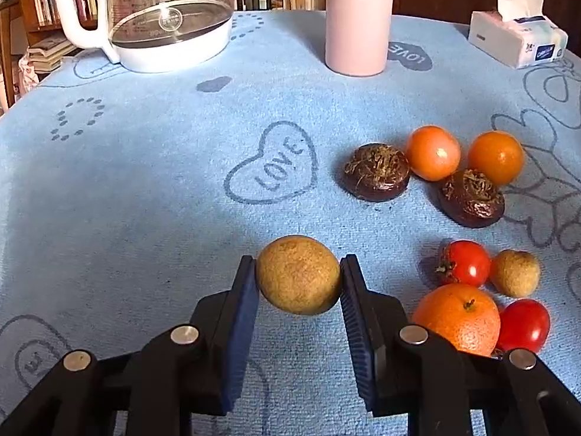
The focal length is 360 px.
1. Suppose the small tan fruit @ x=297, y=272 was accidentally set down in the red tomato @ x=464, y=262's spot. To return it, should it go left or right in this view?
left
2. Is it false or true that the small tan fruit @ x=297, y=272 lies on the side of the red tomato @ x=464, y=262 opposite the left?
false
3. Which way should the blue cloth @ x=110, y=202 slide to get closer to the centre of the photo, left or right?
right
